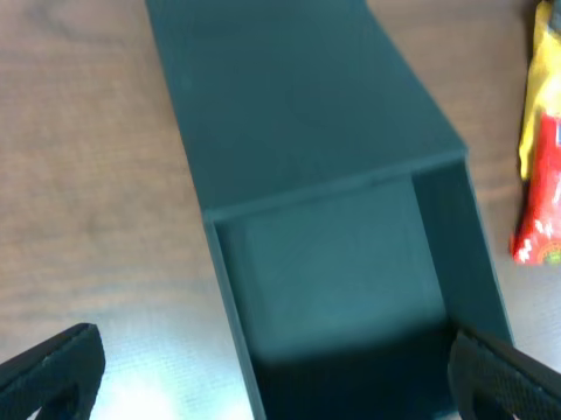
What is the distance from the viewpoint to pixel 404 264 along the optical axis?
0.353m

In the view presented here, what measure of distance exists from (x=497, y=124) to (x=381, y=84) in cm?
15.3

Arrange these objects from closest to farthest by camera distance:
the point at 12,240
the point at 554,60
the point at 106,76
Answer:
the point at 12,240
the point at 106,76
the point at 554,60

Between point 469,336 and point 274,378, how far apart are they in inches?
10.46

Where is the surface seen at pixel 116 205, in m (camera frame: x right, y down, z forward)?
(-0.134, -0.003, 0.307)

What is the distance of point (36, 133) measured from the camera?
298mm

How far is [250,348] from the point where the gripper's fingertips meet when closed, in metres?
0.241

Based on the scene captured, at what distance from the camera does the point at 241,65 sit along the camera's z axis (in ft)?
1.035

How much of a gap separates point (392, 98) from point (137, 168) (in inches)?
8.50

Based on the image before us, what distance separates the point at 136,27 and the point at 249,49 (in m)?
0.098

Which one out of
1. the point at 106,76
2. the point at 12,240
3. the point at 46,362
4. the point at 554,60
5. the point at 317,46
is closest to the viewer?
the point at 46,362

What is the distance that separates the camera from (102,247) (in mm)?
303

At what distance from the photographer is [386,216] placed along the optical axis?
1.156 ft

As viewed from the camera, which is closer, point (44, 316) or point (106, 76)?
point (44, 316)

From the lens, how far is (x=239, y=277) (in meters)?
0.323

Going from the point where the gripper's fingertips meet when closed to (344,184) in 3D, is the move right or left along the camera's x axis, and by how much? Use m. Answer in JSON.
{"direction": "right", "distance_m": 0.047}

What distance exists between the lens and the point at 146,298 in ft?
1.009

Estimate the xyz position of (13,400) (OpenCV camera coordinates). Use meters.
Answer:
(-0.046, 0.033, 0.064)

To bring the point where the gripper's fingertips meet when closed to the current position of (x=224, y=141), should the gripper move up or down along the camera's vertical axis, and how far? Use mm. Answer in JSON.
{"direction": "up", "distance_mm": 83}

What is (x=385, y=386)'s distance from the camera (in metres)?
0.341

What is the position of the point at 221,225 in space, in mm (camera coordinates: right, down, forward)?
(-50, 13, 322)

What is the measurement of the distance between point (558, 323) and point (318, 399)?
0.259 metres

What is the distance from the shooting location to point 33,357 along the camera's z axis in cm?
7.1

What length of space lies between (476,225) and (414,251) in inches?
3.00

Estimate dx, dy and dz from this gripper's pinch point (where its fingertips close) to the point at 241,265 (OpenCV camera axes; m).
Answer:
(-0.031, 0.014, 0.228)

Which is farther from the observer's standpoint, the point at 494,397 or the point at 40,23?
the point at 40,23

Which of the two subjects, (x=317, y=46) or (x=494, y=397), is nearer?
(x=494, y=397)
